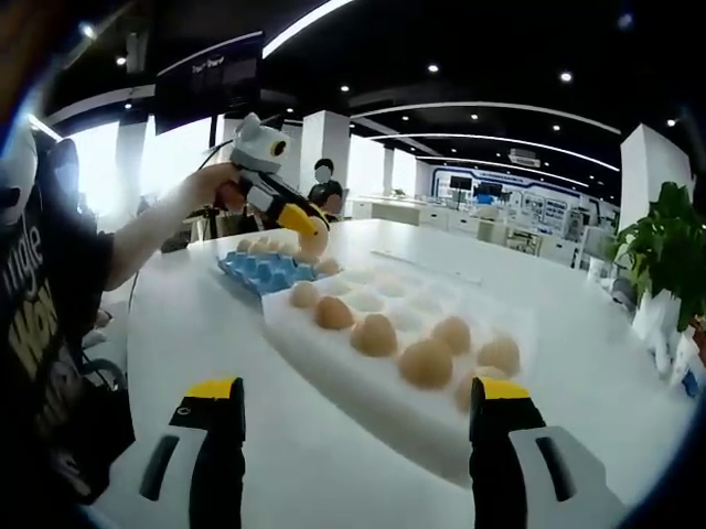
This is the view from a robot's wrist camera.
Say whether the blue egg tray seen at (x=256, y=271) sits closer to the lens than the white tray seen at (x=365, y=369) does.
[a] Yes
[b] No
[b]
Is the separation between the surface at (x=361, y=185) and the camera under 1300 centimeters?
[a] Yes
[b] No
[a]
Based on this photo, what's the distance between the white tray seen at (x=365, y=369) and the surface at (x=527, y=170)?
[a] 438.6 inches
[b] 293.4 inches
[b]
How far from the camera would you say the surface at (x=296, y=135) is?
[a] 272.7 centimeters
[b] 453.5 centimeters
[b]
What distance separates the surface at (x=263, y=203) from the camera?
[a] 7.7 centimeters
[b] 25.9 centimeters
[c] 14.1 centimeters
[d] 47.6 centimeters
[b]
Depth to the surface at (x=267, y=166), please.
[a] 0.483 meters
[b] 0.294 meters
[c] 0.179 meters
[b]
